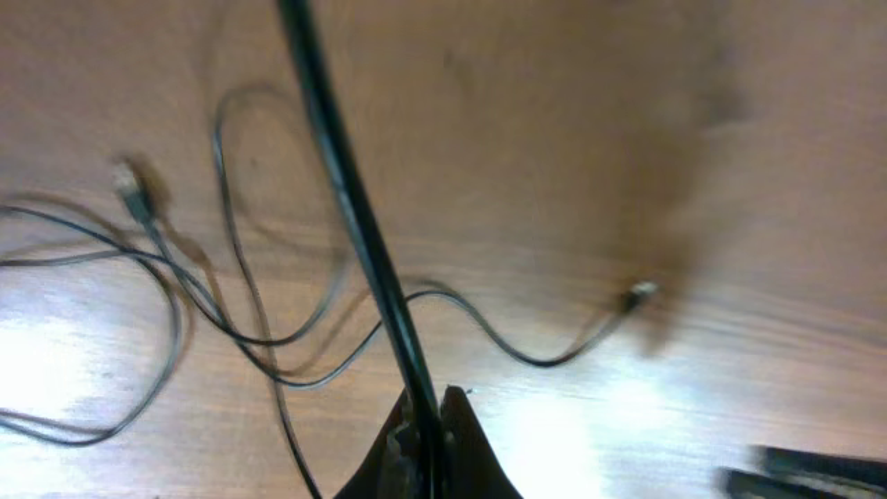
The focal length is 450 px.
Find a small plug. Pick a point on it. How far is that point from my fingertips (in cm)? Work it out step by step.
Where the fingertips would meet: pixel (440, 410), depth ~ 9.5 cm
Small plug: pixel (130, 186), depth ~ 25.6 cm
Forward = object depth - fingertip depth = 25.6 - 9.5 = 16.1 cm
Right of the fingertips ~ -18.0 cm
Down from the fingertips ~ -7.1 cm
Straight-line distance = sqrt(forward**2 + right**2 + down**2) = sqrt(16.1**2 + (-18.0)**2 + (-7.1)**2) = 25.2 cm
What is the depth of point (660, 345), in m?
0.34
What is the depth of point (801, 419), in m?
0.38
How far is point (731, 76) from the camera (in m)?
0.29
